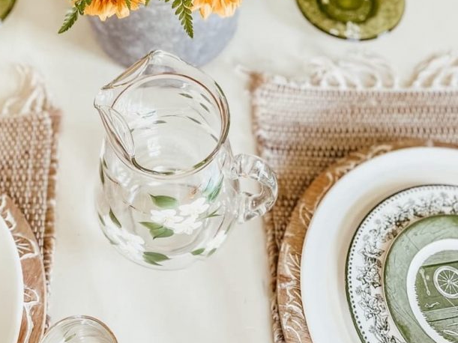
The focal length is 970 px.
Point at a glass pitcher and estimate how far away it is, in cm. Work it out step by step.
Pixel: (172, 165)
Endpoints: (151, 53), (191, 263)
Apparent size = sqrt((191 - 151)^2 + (263 - 53)^2) = 214 px
Physical size ≈ 19.0 cm
Depth = focal length * physical size / apparent size = 970 * 19.0 / 214 = 86.1 cm
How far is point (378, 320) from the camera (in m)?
0.84
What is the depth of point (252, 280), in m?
0.90
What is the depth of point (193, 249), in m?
0.88
